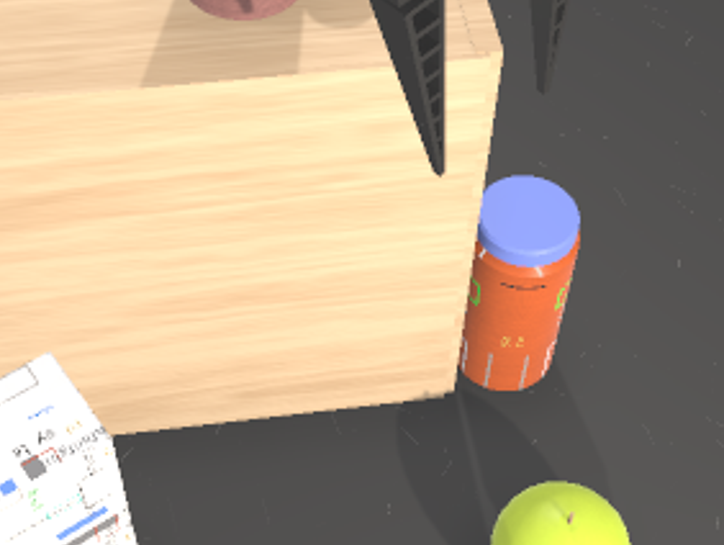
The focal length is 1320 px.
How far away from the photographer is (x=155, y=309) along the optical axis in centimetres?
76.8

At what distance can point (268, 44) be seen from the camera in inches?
25.55

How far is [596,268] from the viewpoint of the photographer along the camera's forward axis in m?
0.964

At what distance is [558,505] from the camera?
2.505 ft

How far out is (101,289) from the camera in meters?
0.746

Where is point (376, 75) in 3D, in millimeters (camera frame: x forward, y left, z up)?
(645, -7, 97)

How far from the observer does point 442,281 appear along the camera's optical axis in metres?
0.789

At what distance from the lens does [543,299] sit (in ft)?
2.665

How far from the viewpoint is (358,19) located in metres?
0.662

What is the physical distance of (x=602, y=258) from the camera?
97.0 centimetres
